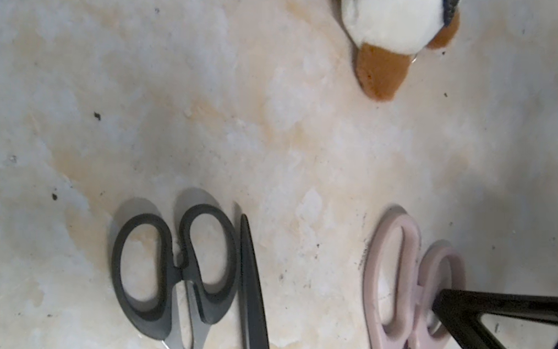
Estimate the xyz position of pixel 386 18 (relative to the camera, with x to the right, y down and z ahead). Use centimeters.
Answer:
(4.6, -6.6, 19.8)

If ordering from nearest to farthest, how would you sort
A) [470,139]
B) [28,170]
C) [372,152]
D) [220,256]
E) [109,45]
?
[28,170] → [109,45] → [220,256] → [372,152] → [470,139]

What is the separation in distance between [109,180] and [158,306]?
5.5cm

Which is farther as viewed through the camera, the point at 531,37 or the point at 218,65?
the point at 531,37

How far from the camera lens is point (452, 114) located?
26.4cm

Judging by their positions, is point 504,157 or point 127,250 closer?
point 127,250

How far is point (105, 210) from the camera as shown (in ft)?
0.464

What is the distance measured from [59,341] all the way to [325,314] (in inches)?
5.26

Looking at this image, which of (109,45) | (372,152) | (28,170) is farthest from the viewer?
(372,152)

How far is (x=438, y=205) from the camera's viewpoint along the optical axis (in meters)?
0.253

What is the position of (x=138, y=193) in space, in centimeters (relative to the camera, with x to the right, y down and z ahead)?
(-6.0, 0.7, 15.0)

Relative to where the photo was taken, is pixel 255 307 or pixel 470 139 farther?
pixel 470 139

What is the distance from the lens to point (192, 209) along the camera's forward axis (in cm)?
15.8

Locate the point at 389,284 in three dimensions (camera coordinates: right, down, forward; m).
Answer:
(0.061, 0.061, 0.228)

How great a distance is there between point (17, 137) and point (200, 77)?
81 millimetres

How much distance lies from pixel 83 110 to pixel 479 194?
0.246 m

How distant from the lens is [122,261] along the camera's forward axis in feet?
0.471

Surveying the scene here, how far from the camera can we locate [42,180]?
0.129 metres

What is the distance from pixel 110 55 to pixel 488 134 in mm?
242

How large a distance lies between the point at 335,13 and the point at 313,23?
0.016m

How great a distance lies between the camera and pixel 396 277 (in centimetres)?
23.1

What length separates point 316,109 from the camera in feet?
0.674

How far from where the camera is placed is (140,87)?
0.154 m
